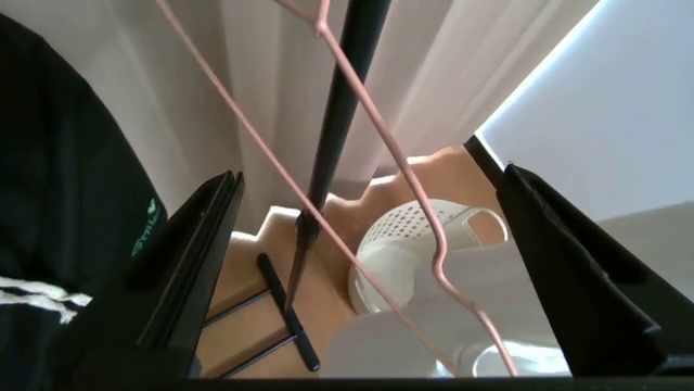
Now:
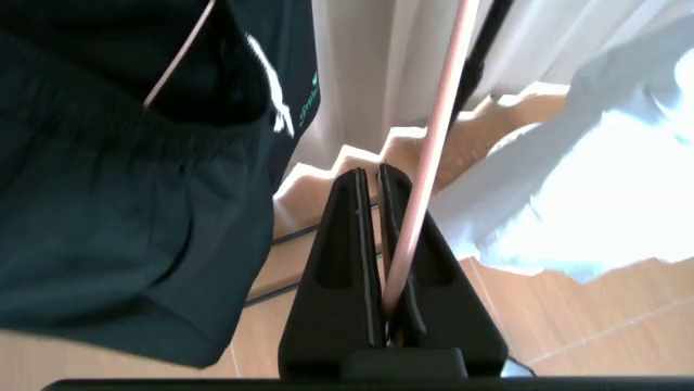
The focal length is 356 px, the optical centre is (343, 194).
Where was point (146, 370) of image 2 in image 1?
out of view
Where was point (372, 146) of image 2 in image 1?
[249, 231]
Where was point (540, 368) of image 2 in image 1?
out of view
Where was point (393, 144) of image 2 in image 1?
[273, 225]
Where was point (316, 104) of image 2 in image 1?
[157, 230]
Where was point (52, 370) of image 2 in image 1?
out of view
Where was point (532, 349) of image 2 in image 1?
out of view
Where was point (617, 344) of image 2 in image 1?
out of view
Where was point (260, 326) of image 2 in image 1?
out of view
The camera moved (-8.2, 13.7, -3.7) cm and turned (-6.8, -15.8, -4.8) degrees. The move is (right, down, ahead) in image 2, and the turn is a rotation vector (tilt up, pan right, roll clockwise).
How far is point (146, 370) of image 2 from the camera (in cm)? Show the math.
Same point in image 1: out of view, so can't triangulate
Depth by eye ≈ 110.4 cm
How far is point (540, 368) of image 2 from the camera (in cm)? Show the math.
Same point in image 1: out of view, so can't triangulate
Depth by eye ≈ 107.4 cm
